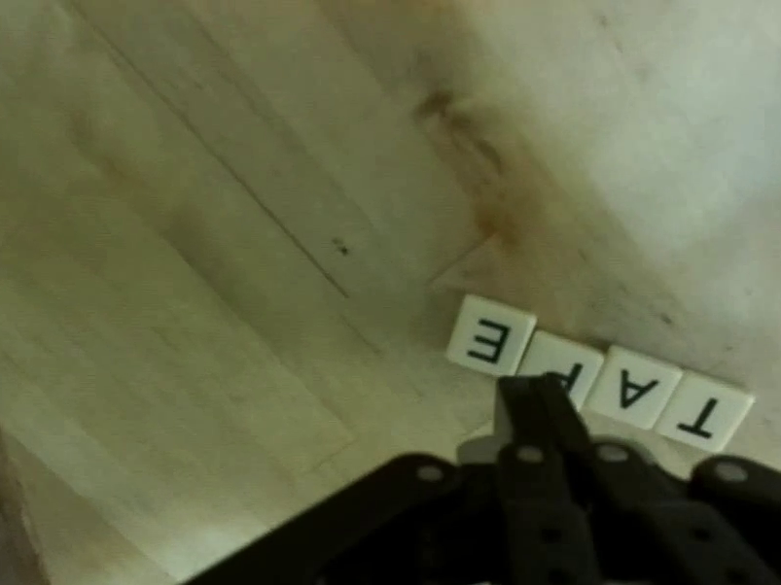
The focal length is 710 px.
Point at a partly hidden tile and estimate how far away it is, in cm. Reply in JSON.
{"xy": [708, 406], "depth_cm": 18.1}
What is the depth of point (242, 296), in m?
0.192
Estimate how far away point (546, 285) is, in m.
0.176
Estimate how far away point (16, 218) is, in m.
0.193
